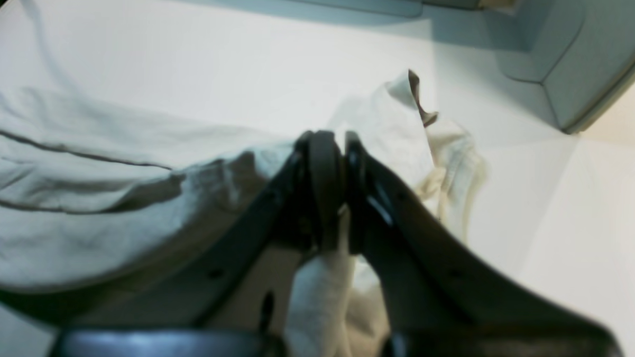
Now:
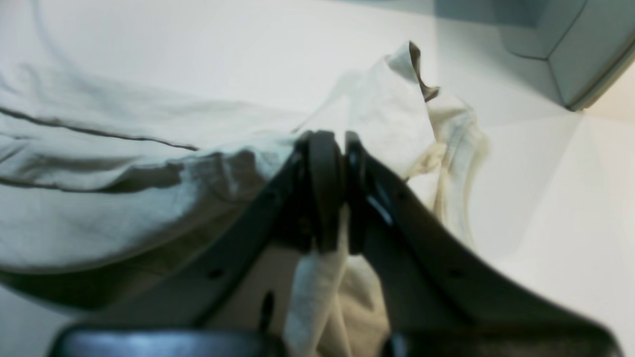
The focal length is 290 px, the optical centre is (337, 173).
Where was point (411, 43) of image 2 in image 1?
[410, 71]
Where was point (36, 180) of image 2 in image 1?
[41, 203]
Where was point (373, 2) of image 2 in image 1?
[372, 28]
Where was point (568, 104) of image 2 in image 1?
[563, 128]
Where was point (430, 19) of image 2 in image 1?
[428, 44]
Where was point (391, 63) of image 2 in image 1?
[391, 90]
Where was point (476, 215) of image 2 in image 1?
[476, 241]
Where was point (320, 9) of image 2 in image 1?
[321, 34]
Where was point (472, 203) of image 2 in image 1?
[472, 229]
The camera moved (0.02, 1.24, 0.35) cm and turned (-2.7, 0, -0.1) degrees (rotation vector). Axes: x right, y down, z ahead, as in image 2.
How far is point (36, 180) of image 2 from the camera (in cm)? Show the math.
In image 1: (41, 203)
Lens distortion: small
Corrected for the turn = (41, 203) rotated by (2.7, 0, 0.1) degrees = (42, 189)
Shift in y = 189 - 180 = 9 px, too small to triangulate
Estimated depth ≈ 27.5 cm
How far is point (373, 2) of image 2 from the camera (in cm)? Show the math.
In image 1: (372, 28)
Lens distortion: small
Corrected for the turn = (372, 28) rotated by (2.7, 0, 0.1) degrees = (373, 11)
Shift in y = 11 - 2 = 9 px, too small to triangulate
Estimated depth ≈ 49.9 cm
